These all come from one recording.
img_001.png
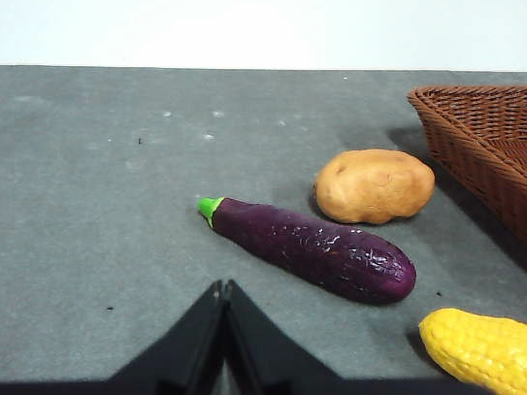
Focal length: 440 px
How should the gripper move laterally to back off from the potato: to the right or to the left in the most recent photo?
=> Left.
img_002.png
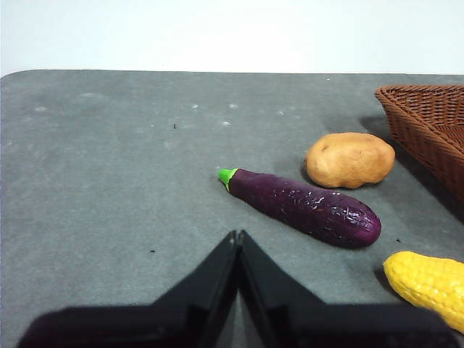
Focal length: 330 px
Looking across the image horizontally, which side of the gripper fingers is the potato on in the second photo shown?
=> Right.
